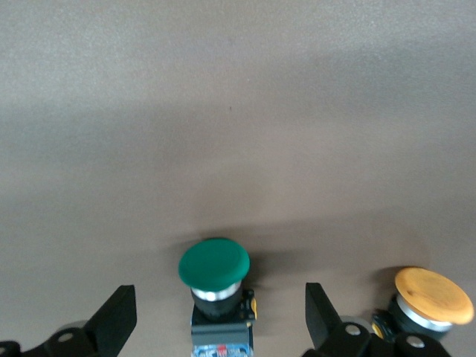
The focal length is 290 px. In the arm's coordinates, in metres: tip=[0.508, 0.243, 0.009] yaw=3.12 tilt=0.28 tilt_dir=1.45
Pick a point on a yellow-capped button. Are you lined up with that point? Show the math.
Yellow-capped button: at (431, 297)
Where the gripper would land: (222, 290)
Error right in the image ~ 0.117 m
Error up in the image ~ -0.002 m
Image right, in the arm's axes = (cos(yaw), sin(yaw)) = (cos(3.12), sin(3.12)) = (-1.000, 0.022)
Image up, in the arm's axes = (-sin(yaw), cos(yaw)) = (-0.022, -1.000)
Move = error right * image right + error up * image up = 0.117 * (-1.000, 0.022) + (-0.002) * (-0.022, -1.000) = (-0.117, 0.005) m
Target = tip + move = (0.508, 0.243) + (-0.117, 0.005) = (0.391, 0.248) m
Distance to move = sqrt((-0.117)**2 + 0.005**2) = 0.117 m
Lined up (within 0.02 m)? 0.117 >= 0.02, so no
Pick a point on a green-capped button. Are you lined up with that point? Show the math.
Green-capped button: at (214, 268)
Where the gripper would land: (222, 290)
Error right in the image ~ -0.003 m
Error up in the image ~ 0.018 m
Image right, in the arm's axes = (cos(yaw), sin(yaw)) = (cos(3.12), sin(3.12)) = (-1.000, 0.022)
Image up, in the arm's axes = (-sin(yaw), cos(yaw)) = (-0.022, -1.000)
Move = error right * image right + error up * image up = -0.003 * (-1.000, 0.022) + 0.018 * (-0.022, -1.000) = (0.003, -0.018) m
Target = tip + move = (0.508, 0.243) + (0.003, -0.018) = (0.511, 0.225) m
Distance to move = sqrt(0.003**2 + (-0.018)**2) = 0.018 m
Lined up (within 0.02 m)? 0.018 < 0.02, so yes
